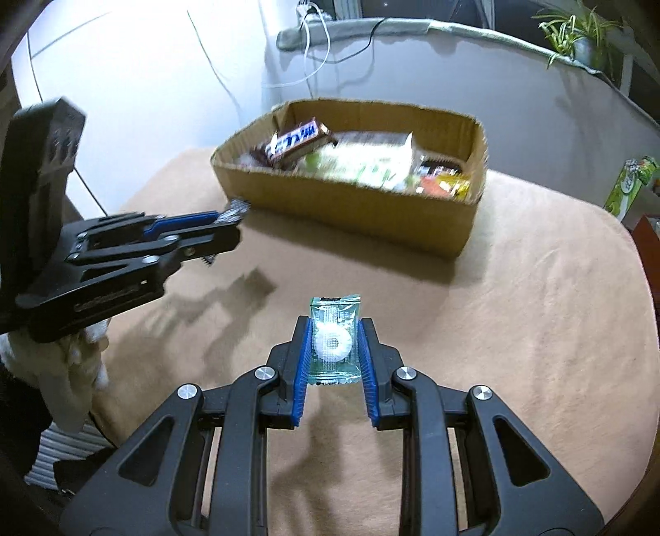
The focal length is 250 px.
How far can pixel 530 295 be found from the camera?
0.516 ft

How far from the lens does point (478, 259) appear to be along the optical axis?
0.612 feet

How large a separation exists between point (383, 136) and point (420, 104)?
1.528ft

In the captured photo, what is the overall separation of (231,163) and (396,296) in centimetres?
22.9

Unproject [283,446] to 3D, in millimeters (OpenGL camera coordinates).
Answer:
(-29, -113, -122)

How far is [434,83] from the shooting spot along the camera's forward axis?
487 mm

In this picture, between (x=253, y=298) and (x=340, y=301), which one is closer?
(x=340, y=301)

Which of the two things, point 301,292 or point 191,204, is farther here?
point 191,204

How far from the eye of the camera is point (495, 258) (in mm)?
184

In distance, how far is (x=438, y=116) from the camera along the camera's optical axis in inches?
9.42

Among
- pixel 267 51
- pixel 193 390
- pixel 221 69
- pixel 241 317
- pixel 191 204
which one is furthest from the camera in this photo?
pixel 267 51

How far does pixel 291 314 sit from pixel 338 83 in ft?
2.231

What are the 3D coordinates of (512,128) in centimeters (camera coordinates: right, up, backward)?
(47.0, 34.3, -46.8)

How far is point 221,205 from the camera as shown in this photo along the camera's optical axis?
278mm

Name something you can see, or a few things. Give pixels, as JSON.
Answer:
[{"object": "white ring-shaped mint", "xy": [333, 342]}]

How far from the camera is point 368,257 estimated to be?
0.203 m

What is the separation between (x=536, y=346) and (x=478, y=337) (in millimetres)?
51

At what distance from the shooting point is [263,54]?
0.543 meters
